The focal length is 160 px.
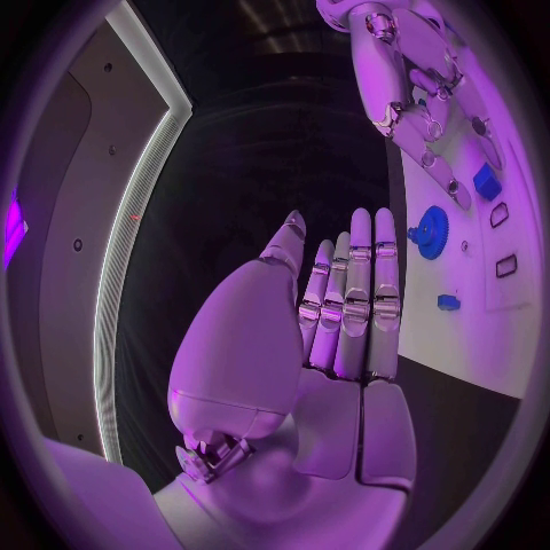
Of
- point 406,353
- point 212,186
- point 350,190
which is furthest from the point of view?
point 212,186

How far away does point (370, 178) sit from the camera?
0.553m

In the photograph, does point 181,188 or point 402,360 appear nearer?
point 402,360

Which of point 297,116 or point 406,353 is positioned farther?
point 297,116

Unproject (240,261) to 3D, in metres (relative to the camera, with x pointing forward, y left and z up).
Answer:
(0.636, 0.155, 0.045)

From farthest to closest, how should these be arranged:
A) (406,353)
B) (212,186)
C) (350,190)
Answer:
(212,186) > (350,190) > (406,353)

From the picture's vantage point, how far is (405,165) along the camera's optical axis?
24.0cm

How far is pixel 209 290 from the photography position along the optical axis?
2.125 feet

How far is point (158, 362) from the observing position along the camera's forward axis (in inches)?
25.38

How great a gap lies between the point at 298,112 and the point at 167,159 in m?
1.207

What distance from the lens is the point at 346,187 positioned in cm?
57.5

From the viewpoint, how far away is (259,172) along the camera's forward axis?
0.705 meters

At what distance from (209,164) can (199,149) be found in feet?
0.797

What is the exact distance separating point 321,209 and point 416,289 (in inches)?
18.24

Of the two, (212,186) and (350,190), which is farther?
(212,186)

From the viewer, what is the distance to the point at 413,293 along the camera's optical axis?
0.190 meters

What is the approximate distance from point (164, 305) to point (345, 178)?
3.351 feet

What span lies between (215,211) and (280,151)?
406mm

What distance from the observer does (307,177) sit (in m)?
0.629

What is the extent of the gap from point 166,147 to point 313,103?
1.356 metres

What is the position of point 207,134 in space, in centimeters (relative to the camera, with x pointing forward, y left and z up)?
(95.0, 53.8, 87.3)

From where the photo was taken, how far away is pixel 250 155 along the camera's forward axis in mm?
750

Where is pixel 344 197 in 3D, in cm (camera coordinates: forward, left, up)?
(56.9, -27.0, 25.2)
